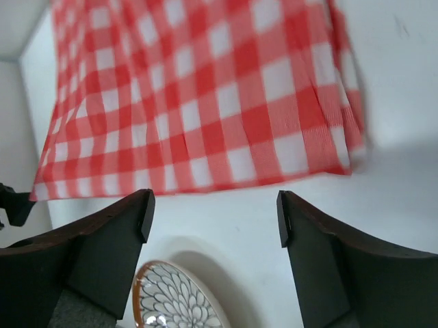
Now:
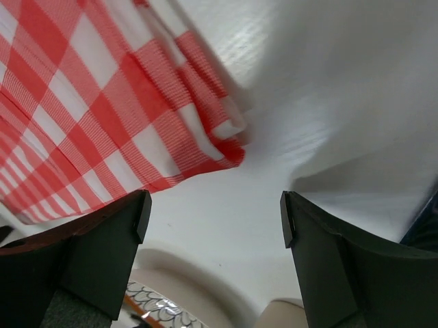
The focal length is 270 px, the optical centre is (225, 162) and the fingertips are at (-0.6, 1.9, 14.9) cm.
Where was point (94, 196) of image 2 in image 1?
[190, 179]
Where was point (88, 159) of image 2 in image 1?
[208, 148]
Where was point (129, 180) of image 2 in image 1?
[244, 171]
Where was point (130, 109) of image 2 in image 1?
[285, 119]
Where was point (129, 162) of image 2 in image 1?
[254, 157]
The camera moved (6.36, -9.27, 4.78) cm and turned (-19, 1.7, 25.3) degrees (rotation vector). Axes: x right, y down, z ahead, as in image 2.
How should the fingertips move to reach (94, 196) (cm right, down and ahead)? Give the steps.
Same point in image 1: (190, 179)
Lens distortion: small
With the camera's turn undone = (190, 179) rotated by (19, -1.7, -25.3) degrees = (172, 106)
Disparity in y = 106 - 196 = -90 px
Pixels from centre = 106 - 162 = -56 px
Depth = (focal length * move down - pixels from centre * move ahead) / disparity = (270 * (-9.27) - (-56) * 4.78) / (-90) = (-2502.9 - (-267.68)) / (-90) = -2235.22 / (-90) = 24.8 cm
Right of the camera ≈ -12.2 cm
Down from the camera ≈ 3.2 cm
Offset = (right, down, depth) - fingertips = (-12.2, 3.2, 24.8) - (-0.6, 1.9, 14.9) = (-11.6, 1.3, 9.9) cm
Between the fingers? no
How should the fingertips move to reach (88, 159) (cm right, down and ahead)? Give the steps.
Same point in image 1: (208, 148)
Lens distortion: small
With the camera's turn undone = (208, 148) rotated by (19, -1.7, -25.3) degrees = (173, 68)
Disparity in y = 68 - 159 = -91 px
Pixels from centre = 68 - 162 = -94 px
Depth = (focal length * move down - pixels from centre * move ahead) / disparity = (270 * (-9.27) - (-94) * 4.78) / (-91) = (-2502.9 - (-449.32)) / (-91) = -2053.58 / (-91) = 22.6 cm
Right of the camera = (x - centre x) * depth / focal length = (88 - 225) * 22.6 / 270 = -11.5 cm
Down from the camera = (y - centre y) * depth / focal length = (159 - 162) * 22.6 / 270 = -0.3 cm
Offset = (right, down, depth) - fingertips = (-11.5, -0.3, 22.6) - (-0.6, 1.9, 14.9) = (-10.9, -2.2, 7.7) cm
Between the fingers? no
